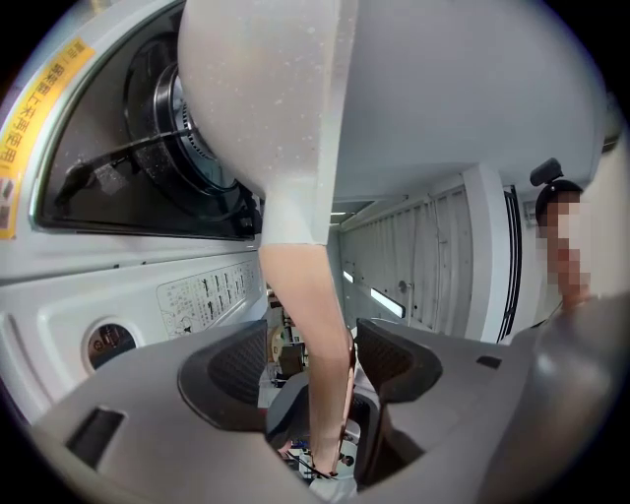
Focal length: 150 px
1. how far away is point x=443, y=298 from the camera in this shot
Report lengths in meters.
1.55
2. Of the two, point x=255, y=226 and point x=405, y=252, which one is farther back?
point x=405, y=252
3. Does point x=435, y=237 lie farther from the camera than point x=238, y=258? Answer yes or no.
yes
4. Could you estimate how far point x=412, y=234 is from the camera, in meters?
2.14
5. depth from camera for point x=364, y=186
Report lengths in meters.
1.48
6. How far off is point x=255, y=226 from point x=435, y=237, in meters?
2.25
